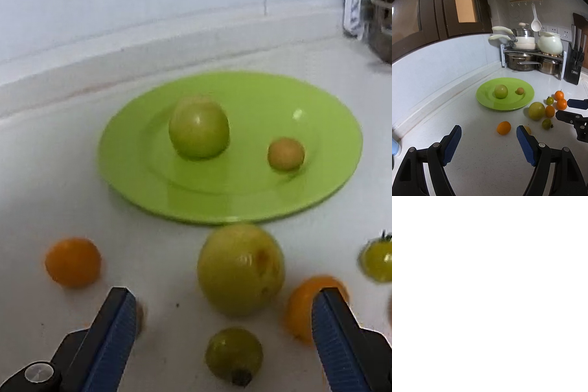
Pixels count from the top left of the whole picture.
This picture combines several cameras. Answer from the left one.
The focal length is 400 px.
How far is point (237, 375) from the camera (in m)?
0.173
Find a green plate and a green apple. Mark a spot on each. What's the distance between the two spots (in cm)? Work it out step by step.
Green plate: pixel (127, 157), depth ≈ 31.5 cm
Green apple: pixel (199, 127), depth ≈ 30.4 cm
Gap across the image ≈ 6.3 cm
Depth gap = 31.5 − 30.4 = 1.1 cm
Straight-line distance = √(gap across the image² + depth gap²) = √(6.3² + 1.1²) = 6.4 cm
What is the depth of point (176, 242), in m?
0.264
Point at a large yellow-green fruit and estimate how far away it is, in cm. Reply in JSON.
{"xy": [240, 269], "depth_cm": 19.3}
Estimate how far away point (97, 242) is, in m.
0.267
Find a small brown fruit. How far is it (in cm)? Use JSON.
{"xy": [285, 153], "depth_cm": 29.1}
